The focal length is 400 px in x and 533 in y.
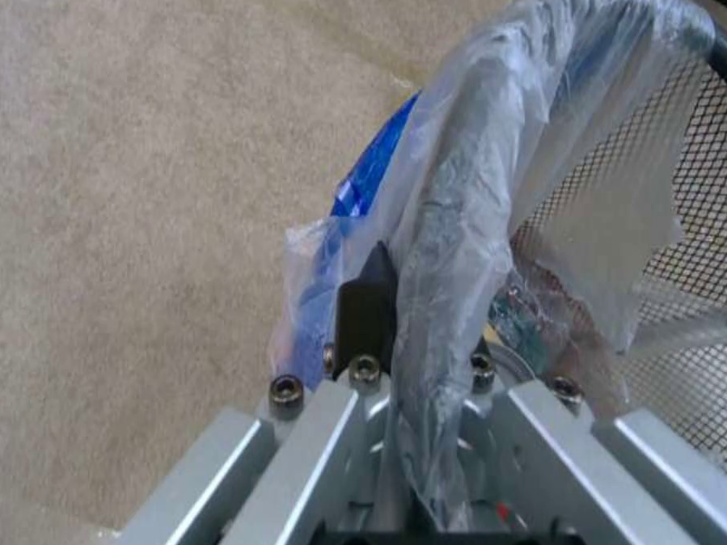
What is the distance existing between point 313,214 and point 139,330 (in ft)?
0.76

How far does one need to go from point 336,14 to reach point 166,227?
411 mm

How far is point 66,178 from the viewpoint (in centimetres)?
45.9

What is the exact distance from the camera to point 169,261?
45.9 cm

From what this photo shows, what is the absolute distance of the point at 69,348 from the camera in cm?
40.1

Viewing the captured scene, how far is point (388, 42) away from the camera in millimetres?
695

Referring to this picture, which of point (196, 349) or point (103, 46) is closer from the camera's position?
point (196, 349)

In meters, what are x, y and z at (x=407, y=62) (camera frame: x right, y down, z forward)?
(0.078, -0.274, 0.690)

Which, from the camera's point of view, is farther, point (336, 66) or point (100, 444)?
point (336, 66)

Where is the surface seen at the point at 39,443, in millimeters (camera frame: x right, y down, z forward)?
(-304, 121, 366)

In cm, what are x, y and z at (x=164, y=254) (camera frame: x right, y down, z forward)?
(-23.2, -1.6, 46.0)

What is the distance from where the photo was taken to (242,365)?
44.0 centimetres

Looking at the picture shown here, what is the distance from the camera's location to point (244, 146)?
541 millimetres

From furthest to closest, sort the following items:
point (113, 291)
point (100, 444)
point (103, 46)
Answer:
point (103, 46), point (113, 291), point (100, 444)

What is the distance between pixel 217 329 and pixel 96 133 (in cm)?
24.9

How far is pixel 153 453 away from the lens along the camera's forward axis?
15.30 inches

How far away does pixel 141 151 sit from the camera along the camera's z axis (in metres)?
0.50

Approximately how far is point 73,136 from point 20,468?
29.0 centimetres

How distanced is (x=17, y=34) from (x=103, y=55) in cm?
9.9

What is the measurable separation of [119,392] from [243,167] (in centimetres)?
25.2

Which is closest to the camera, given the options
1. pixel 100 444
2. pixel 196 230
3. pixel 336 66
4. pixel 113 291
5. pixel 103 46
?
pixel 100 444

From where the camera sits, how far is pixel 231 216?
1.640ft

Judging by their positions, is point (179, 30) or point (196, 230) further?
point (179, 30)
